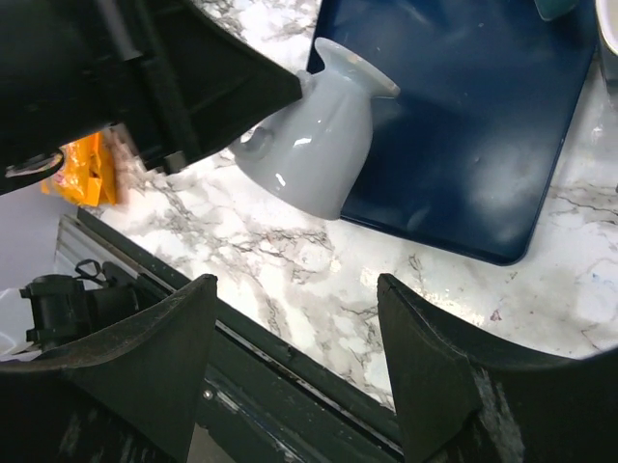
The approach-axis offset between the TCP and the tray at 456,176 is 129 mm.
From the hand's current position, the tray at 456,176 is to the right.
